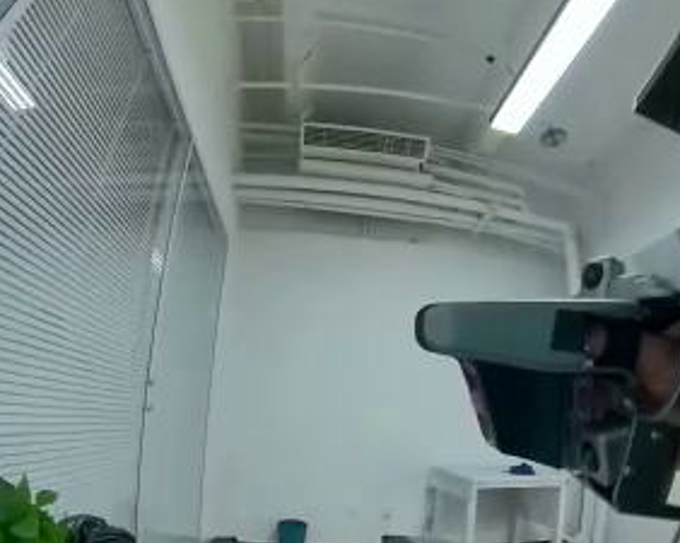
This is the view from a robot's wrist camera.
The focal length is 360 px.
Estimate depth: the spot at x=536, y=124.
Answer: Somewhere near 2.659 m.
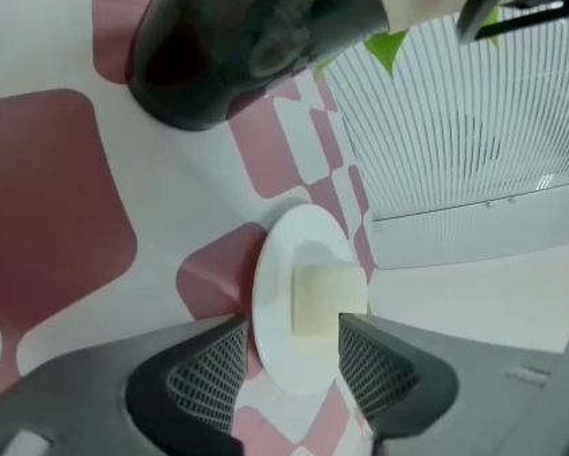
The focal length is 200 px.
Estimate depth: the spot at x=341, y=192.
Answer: Somewhere near 0.231 m.
